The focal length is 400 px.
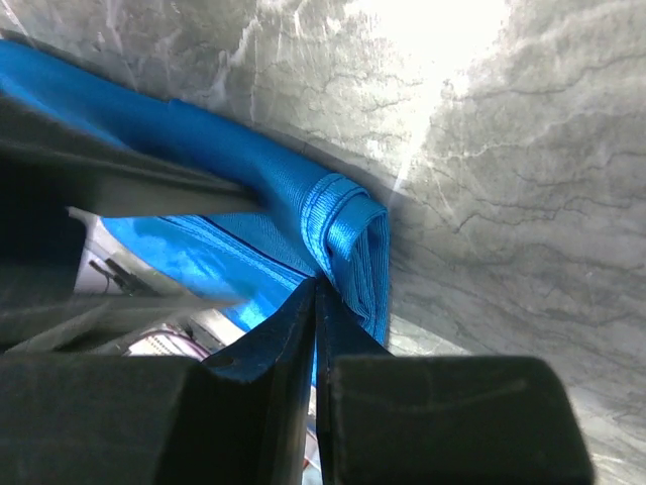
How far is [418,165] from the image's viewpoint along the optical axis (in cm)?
8.5

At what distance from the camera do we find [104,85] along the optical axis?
0.148 meters

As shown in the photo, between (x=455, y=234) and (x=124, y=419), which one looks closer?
(x=124, y=419)

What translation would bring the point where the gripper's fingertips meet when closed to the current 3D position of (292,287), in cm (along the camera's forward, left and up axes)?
(1.5, 1.1, -0.1)

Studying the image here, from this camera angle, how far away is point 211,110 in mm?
123

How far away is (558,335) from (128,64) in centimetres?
15.6

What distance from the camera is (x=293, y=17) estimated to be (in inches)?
3.10

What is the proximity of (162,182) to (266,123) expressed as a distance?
0.036 metres

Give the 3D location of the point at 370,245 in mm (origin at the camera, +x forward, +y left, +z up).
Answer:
(106, -11, -1)

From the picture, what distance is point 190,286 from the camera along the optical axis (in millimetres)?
262

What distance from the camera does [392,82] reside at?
7.5 centimetres

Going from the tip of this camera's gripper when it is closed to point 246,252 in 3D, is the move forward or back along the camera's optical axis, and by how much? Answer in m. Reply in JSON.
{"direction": "forward", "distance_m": 0.018}

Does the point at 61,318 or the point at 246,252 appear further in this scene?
the point at 246,252

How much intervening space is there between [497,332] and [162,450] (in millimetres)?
95

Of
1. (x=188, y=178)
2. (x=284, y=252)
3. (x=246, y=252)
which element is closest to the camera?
(x=188, y=178)

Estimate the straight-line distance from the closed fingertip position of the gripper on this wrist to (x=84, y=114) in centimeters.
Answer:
11.2

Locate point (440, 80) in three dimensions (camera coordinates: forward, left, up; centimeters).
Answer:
(6.8, -1.9, 2.8)

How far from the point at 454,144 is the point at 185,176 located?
79 millimetres

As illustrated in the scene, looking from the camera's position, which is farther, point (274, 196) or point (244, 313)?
point (244, 313)

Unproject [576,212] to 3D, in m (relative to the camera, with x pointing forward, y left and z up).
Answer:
(0.069, -0.043, 0.005)

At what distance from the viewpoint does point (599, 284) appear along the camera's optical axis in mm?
76

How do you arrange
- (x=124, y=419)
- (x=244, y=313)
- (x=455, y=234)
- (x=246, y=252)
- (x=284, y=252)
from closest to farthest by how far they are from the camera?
(x=124, y=419) → (x=455, y=234) → (x=284, y=252) → (x=246, y=252) → (x=244, y=313)

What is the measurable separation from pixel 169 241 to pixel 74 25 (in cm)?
11.6

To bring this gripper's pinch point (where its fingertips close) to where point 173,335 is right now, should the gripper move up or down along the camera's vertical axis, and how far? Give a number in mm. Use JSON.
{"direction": "down", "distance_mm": 116}

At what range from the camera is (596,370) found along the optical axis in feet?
0.303

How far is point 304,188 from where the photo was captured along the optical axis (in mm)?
101

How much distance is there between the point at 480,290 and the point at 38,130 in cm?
12.5
